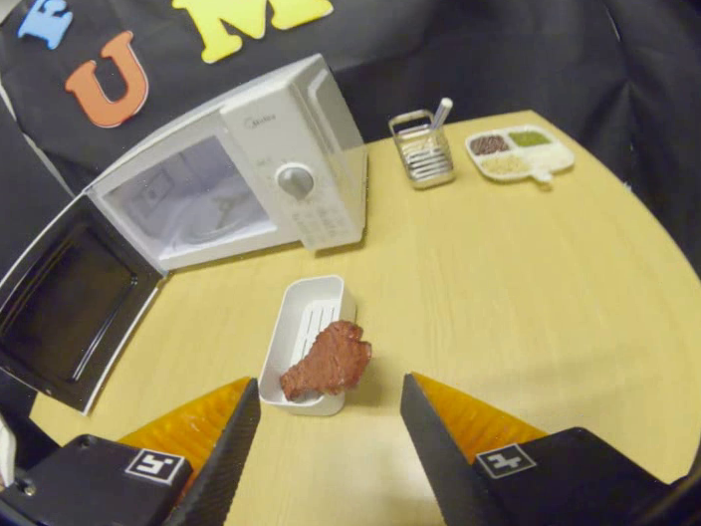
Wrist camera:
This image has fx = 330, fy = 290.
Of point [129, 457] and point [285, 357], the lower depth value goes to point [129, 457].
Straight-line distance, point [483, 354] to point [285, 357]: 19.2 centimetres.
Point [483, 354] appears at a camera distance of 25.9 centimetres.
